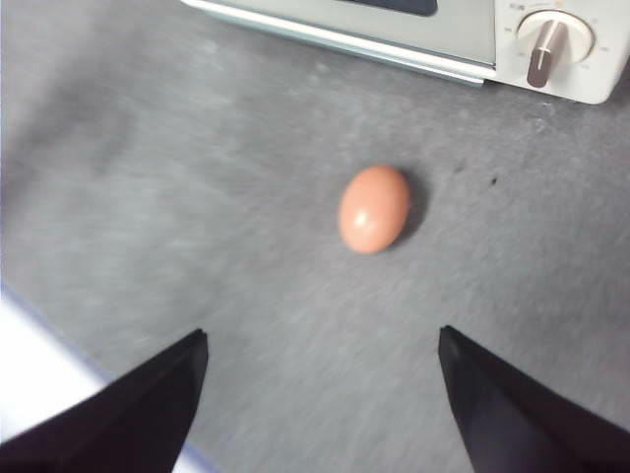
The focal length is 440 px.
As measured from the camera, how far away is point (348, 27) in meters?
0.32

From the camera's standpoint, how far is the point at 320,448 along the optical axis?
0.933ft

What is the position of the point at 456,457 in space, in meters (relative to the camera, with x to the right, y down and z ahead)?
(0.077, 0.128, 0.257)

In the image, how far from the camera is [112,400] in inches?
3.30

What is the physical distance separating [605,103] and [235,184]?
0.878 feet

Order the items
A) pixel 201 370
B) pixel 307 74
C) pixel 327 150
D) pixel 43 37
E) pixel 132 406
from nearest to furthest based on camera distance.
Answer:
pixel 132 406
pixel 201 370
pixel 327 150
pixel 307 74
pixel 43 37

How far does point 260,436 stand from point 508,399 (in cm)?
25.2

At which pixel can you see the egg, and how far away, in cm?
(374, 209), 27.8 cm

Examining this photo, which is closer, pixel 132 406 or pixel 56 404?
pixel 132 406

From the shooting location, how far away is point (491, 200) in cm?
29.2

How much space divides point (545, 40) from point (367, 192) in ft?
0.40

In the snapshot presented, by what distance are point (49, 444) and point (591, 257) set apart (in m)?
0.28

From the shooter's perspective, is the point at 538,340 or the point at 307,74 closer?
the point at 538,340

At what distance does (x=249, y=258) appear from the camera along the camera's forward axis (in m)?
0.34

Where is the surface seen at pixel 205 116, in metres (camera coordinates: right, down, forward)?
(-0.105, -0.105, 0.396)

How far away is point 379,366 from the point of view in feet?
0.94

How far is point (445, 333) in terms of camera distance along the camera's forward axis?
11.7 cm

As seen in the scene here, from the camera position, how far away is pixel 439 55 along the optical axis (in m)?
0.29
